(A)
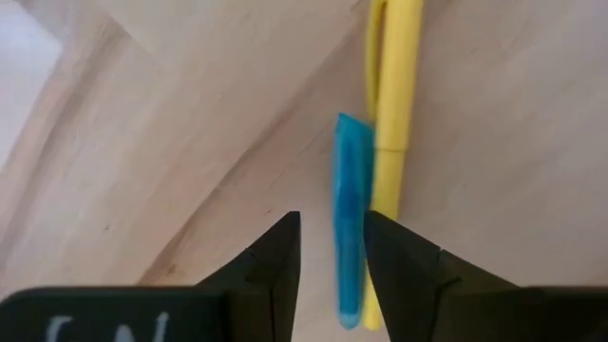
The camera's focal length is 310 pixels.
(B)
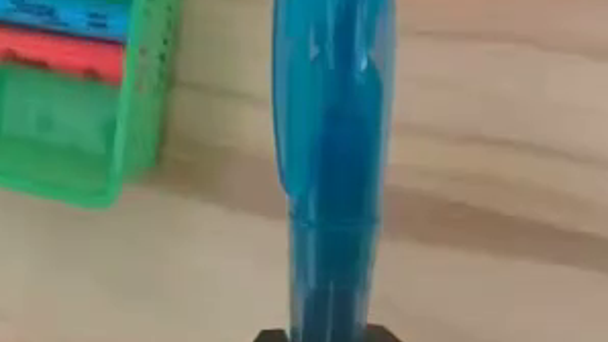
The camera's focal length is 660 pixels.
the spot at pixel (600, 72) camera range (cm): 26
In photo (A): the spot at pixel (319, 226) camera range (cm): 13
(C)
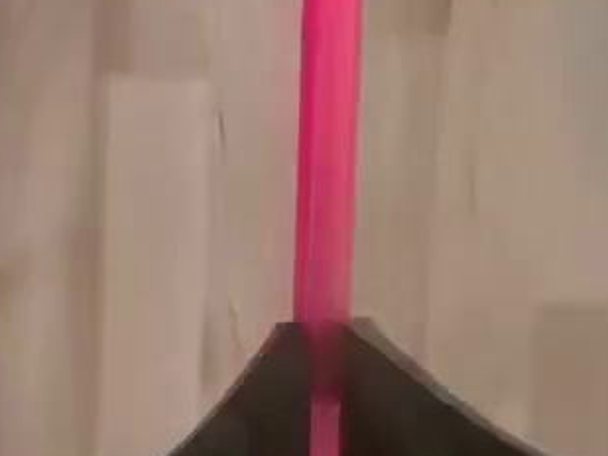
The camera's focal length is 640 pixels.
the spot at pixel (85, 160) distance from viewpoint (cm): 26
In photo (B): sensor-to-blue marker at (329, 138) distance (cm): 9
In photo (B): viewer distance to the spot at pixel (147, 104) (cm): 28
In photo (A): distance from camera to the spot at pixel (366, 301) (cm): 13
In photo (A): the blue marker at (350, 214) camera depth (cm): 12
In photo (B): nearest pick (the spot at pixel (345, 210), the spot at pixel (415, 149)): spot at pixel (345, 210)
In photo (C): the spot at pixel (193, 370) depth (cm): 27
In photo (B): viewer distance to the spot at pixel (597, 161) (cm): 26
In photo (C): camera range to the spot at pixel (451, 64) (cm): 26
